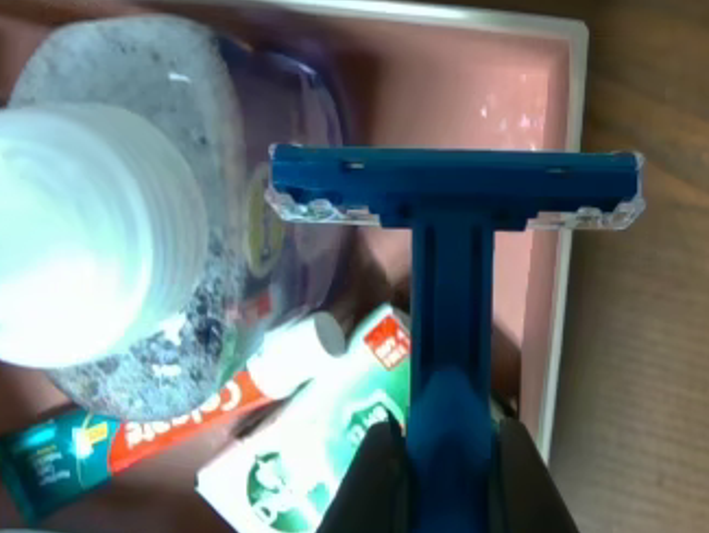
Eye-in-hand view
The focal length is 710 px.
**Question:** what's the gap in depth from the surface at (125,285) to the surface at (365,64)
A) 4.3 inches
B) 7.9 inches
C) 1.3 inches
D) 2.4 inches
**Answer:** A)

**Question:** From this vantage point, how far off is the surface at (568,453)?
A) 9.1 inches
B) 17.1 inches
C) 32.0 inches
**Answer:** A)

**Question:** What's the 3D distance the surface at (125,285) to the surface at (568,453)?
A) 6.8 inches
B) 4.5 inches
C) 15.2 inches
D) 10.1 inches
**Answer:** A)

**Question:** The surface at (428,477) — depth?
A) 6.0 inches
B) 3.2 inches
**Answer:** B)

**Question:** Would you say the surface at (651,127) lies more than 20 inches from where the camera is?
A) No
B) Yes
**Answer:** A)

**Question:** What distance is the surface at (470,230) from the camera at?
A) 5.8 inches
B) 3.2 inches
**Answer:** B)

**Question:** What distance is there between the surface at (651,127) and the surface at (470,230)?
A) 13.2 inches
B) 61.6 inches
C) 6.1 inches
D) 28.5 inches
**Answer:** C)

